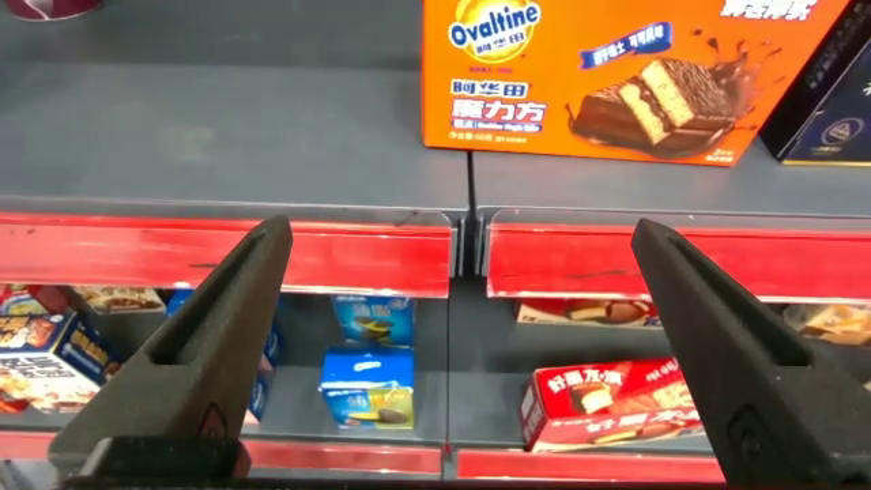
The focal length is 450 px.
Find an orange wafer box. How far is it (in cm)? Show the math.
Location: (613, 75)
Opposite edges: (422, 83), (791, 83)
Size in the image = 791 - 422 = 369 px
Actual size ≈ 17.5 cm
Distance from the camera = focal length × actual size / size in the image = 450 × 17.5 / 369 = 21.3 cm
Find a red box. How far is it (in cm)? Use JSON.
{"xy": [613, 402], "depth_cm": 47.6}
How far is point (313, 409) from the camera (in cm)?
56.4
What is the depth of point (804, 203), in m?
0.232
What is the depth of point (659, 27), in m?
0.197
